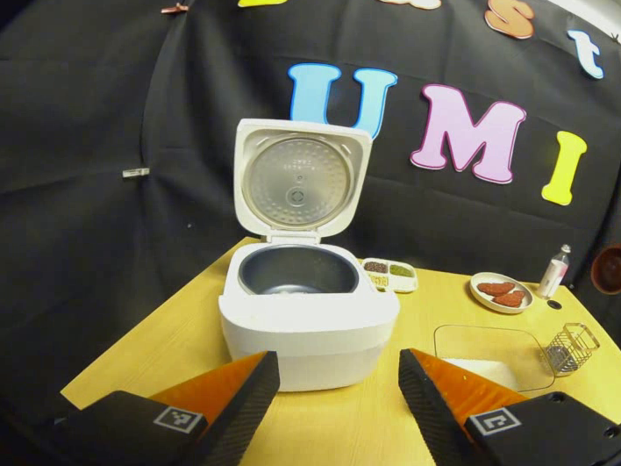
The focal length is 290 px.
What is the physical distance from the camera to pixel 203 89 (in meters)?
0.777

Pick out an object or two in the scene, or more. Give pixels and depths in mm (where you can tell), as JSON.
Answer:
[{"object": "wire chopstick holder", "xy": [570, 347]}, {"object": "white rice cooker", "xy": [309, 327], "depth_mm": 288}, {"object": "wooden spoon", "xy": [614, 264]}, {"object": "small bottle", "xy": [553, 270], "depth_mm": 612}, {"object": "clear rice container", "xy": [493, 358]}, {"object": "wooden table", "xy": [335, 450]}]

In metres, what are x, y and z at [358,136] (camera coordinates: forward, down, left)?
(0.444, -0.185, -0.078)

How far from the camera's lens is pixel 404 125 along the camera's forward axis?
0.742 metres

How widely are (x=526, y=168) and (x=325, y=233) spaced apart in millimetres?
685

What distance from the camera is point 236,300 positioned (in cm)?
31.3

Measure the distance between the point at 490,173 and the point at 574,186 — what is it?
0.358 metres

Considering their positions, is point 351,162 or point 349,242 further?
point 349,242

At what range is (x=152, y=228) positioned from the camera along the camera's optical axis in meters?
0.935

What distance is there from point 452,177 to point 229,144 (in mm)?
717

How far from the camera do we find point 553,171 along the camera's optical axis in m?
0.625

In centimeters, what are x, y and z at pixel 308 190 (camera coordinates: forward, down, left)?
(51.6, -8.9, 0.5)

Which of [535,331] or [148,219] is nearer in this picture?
[535,331]

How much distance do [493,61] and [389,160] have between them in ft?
1.729

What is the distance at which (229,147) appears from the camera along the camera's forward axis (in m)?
0.858

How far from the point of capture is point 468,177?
29.09 inches

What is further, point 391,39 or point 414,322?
point 391,39

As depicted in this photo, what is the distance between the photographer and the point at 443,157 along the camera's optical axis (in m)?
0.747
